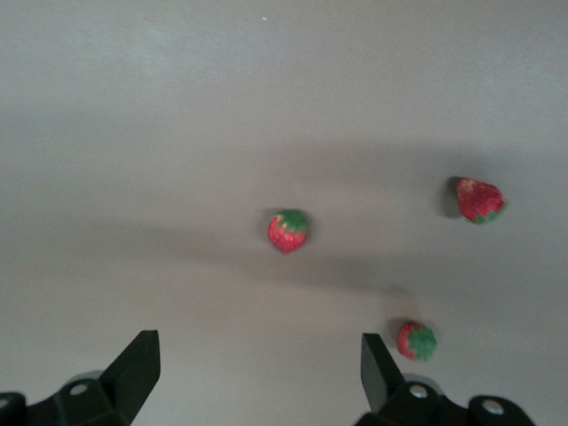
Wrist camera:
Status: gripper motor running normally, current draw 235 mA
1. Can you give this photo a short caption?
Strawberries on a plain grey surface
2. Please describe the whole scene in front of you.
I see three red strawberries with green tops spread out on a plain, light grey surface. Soft shadows fall across the surface, and the two black fingers of my gripper show at the bottom of the view.
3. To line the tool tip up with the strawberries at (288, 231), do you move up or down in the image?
up
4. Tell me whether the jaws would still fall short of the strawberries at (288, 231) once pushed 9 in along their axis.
Nope.
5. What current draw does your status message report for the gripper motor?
The gripper motor's current draw is 235 mA.
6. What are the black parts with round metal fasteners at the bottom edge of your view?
Your gripper's fingers
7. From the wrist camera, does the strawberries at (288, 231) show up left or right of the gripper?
right
